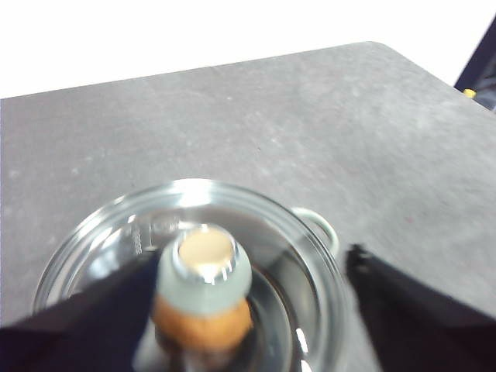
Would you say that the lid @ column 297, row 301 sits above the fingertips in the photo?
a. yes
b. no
b. no
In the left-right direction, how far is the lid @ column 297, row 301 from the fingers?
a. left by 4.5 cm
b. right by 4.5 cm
b. right by 4.5 cm
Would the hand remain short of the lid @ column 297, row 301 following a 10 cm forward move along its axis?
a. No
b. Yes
b. Yes
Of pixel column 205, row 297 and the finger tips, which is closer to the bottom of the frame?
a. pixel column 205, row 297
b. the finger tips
a. pixel column 205, row 297
